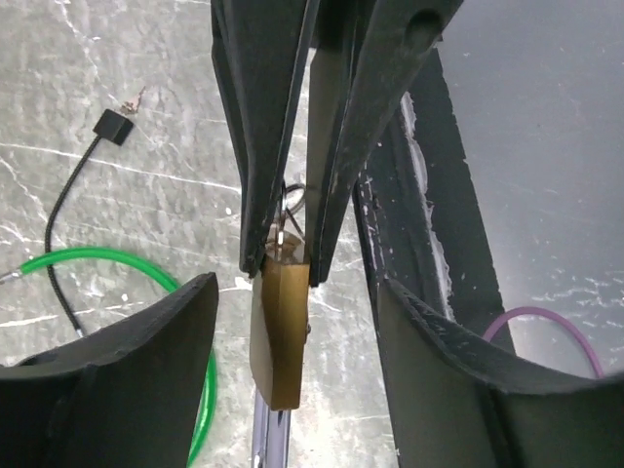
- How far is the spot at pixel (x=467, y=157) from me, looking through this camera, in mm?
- about 446 mm
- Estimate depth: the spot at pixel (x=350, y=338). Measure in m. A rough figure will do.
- about 0.42 m
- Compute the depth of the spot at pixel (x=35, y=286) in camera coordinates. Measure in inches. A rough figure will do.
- about 18 in
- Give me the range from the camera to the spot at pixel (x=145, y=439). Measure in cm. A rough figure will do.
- about 8 cm
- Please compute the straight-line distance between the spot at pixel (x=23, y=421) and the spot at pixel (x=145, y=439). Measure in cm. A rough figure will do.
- about 4 cm
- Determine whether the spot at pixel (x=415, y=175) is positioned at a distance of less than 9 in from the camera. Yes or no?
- no
